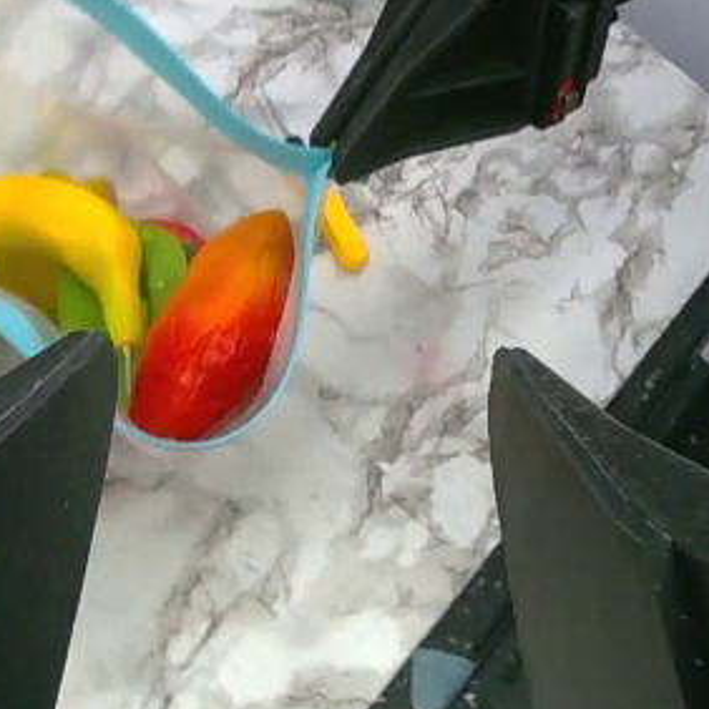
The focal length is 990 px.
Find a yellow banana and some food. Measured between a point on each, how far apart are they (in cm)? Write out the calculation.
Yellow banana: at (16, 235), depth ≈ 39.8 cm
Food: at (217, 325), depth ≈ 36.2 cm
Offset across the image ≈ 9.2 cm
Depth offset = 39.8 - 36.2 = 3.6 cm
Straight-line distance = √(offset across the image² + depth offset²) = √(9.2² + 3.6²) = 9.9 cm
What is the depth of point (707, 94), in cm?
84.1
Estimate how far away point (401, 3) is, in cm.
33.9
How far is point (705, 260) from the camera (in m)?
0.720
